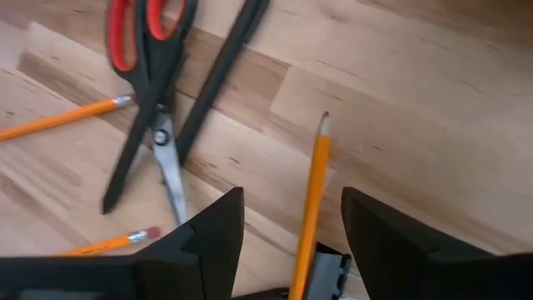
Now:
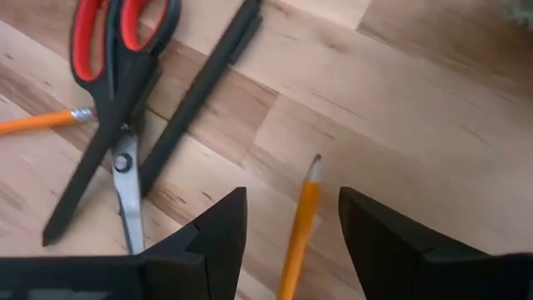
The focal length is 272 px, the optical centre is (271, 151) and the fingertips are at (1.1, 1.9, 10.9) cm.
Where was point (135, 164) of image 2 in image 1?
[171, 138]
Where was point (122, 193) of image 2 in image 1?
[163, 164]
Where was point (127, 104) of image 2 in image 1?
[160, 87]
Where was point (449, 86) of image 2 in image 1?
[442, 42]
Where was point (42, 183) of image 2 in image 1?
[94, 163]
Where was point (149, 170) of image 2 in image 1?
[183, 143]
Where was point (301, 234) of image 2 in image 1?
[315, 193]
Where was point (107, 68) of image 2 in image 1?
[140, 59]
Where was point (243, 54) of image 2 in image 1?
[255, 33]
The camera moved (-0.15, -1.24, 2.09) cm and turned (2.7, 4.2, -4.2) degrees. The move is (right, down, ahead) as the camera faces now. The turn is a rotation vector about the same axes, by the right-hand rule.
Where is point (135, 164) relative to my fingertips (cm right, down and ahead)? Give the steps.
Match in image 1: (171, 138)
Lens distortion: small
With the camera's turn undone = (171, 138) rotated by (-2.7, -4.2, 4.2) degrees = (149, 142)
Disparity in y = 142 - 164 = -22 px
Pixels from centre = 142 - 151 = -9 px
Depth = (focal length × move down - pixels from centre × move ahead) / disparity = (272 × (-1.24) - (-9) × 2.09) / (-22) = (-337.28 - (-18.81)) / (-22) = -318.47 / (-22) = 14.5 cm
Right of the camera = (x - centre x) × depth / focal length = (135 - 271) × 14.5 / 272 = -7.2 cm
Down from the camera = (y - centre y) × depth / focal length = (164 - 151) × 14.5 / 272 = 0.7 cm
From the fingertips = (right, down, depth) - fingertips = (-7.2, 0.7, 14.5) - (1.1, 1.9, 10.9) = (-8.3, -1.2, 3.6) cm
If I closed now, would that point be between the fingertips? no
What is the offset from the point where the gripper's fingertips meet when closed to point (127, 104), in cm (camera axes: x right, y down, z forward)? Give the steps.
Match in image 1: (160, 87)
Lens distortion: small
With the camera's turn undone = (160, 87) rotated by (-2.7, -4.2, 4.2) degrees = (142, 90)
Disparity in x = 142 - 127 = 15 px
Pixels from centre = 142 - 271 = -129 px
Depth = (focal length × move right - pixels from centre × move ahead) / disparity = (272 × (-0.15) - (-129) × 2.09) / 15 = (-40.8 - (-269.61)) / 15 = 228.81 / 15 = 15.3 cm
Right of the camera = (x - centre x) × depth / focal length = (127 - 271) × 15.3 / 272 = -8.1 cm
Down from the camera = (y - centre y) × depth / focal length = (104 - 151) × 15.3 / 272 = -2.6 cm
From the fingertips = (right, down, depth) - fingertips = (-8.1, -2.6, 15.3) - (1.1, 1.9, 10.9) = (-9.2, -4.5, 4.4) cm
If I closed now, would that point be between the fingertips? no
